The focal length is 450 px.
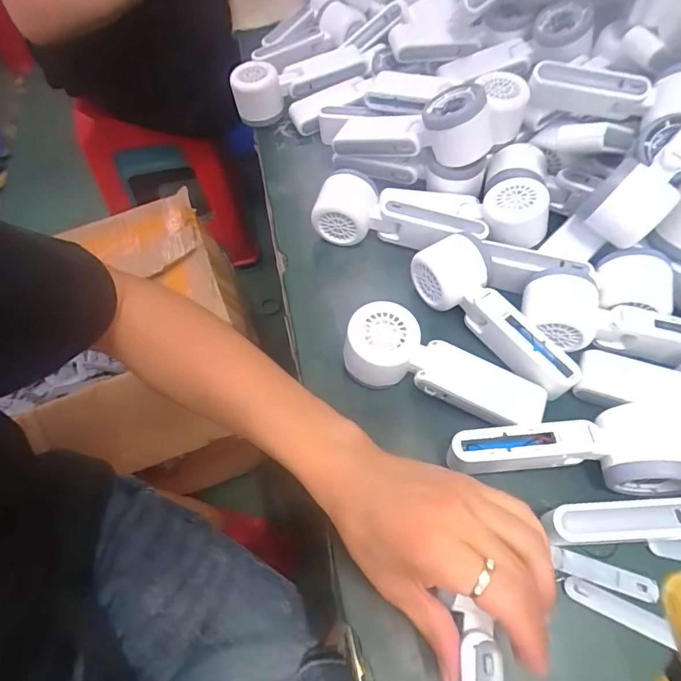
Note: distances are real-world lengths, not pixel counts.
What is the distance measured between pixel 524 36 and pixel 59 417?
769mm

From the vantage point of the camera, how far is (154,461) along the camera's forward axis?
667mm

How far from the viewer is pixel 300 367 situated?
41.1 cm

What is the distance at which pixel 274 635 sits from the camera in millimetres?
425

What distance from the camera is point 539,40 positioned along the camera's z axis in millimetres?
492

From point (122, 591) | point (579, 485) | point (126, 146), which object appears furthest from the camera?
point (126, 146)

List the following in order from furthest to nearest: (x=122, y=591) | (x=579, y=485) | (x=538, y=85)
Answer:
(x=538, y=85) → (x=122, y=591) → (x=579, y=485)

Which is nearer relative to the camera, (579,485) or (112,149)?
(579,485)

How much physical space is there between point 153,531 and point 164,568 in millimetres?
40

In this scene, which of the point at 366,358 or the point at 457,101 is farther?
the point at 457,101

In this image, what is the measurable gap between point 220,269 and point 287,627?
527 mm

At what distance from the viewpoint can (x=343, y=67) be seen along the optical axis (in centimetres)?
55.3

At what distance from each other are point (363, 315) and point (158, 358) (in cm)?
16.2

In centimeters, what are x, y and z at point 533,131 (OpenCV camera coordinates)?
(20.6, -22.2, 47.9)

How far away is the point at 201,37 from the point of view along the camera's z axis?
70.4 cm

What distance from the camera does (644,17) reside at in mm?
434

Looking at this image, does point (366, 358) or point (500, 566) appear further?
point (366, 358)

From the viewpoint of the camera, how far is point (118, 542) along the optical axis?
41.5cm

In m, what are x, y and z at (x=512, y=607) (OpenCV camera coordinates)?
(0.085, 0.132, 0.223)

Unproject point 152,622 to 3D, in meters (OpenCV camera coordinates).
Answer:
(-0.164, 0.245, 0.391)

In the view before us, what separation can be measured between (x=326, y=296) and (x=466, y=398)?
0.550 ft

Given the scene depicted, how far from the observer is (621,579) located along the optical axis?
309mm

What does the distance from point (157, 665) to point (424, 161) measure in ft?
1.749
